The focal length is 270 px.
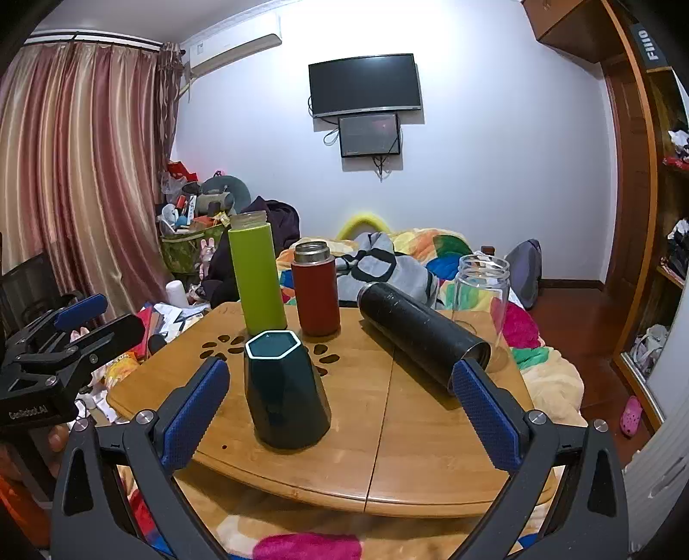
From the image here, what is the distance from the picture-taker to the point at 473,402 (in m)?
0.085

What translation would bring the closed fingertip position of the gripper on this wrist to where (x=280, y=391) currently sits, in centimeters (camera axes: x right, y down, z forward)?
(-4.5, 4.3, 5.7)

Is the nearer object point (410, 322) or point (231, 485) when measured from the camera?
point (231, 485)

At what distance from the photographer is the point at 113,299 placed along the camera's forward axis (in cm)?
133.3

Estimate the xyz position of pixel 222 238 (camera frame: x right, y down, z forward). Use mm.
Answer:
(-536, -221, 1139)

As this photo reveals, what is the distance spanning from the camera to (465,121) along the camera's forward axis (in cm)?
142.3

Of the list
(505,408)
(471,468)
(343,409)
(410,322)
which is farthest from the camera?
(410,322)

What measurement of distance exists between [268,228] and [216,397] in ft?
0.967

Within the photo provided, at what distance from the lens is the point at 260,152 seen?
72.30 inches

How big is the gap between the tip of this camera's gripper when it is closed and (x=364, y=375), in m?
0.178

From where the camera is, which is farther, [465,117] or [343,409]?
[465,117]

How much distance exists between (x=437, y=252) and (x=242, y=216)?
31.24 inches

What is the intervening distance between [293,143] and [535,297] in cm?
207.0

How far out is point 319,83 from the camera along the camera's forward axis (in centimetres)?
146.5

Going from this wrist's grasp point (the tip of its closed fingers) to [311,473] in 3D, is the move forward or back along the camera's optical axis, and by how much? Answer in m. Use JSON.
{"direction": "forward", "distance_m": 0.046}

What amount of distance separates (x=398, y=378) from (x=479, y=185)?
179.4cm

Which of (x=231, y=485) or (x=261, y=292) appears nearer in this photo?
(x=231, y=485)

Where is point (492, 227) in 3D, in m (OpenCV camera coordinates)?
(1.124, -0.431, 1.680)

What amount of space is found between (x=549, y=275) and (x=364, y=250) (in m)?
1.884

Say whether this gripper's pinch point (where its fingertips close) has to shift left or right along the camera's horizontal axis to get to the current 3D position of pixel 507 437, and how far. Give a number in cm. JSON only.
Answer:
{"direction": "right", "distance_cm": 5.0}

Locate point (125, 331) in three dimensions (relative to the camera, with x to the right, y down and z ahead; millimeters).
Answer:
(-119, 25, 112)

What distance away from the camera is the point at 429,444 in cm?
19.3

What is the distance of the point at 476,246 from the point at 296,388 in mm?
1932

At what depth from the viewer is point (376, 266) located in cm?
68.9

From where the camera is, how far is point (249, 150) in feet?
6.048

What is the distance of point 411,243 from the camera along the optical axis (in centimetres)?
105.7

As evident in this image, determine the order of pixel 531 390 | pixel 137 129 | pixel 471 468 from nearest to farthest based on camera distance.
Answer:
pixel 471 468 → pixel 531 390 → pixel 137 129
